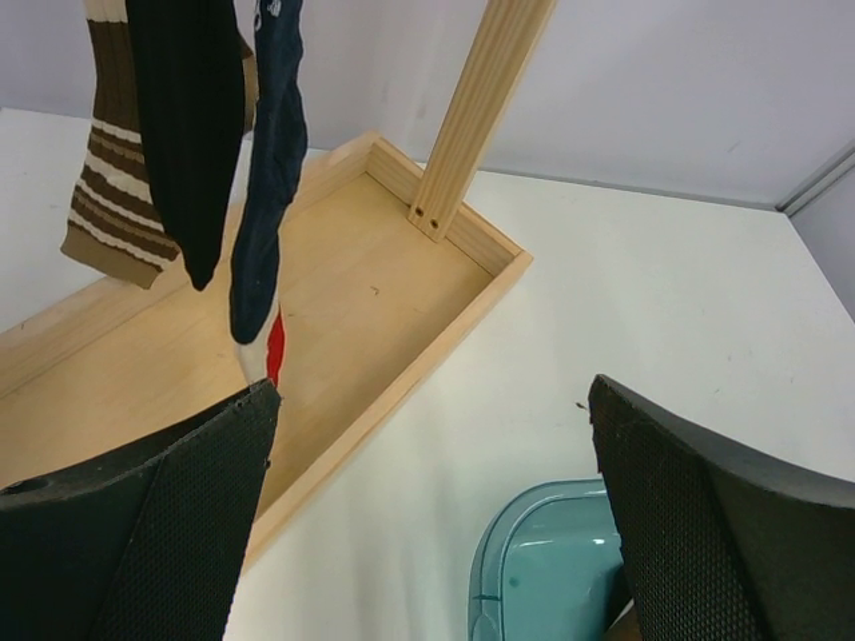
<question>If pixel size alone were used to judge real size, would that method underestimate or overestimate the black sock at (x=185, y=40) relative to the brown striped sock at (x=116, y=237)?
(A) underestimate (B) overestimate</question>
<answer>B</answer>
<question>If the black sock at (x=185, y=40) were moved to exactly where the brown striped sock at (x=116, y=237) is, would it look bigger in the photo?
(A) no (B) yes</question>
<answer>A</answer>
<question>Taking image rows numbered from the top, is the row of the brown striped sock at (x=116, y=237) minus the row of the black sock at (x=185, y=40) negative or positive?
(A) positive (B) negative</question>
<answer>A</answer>
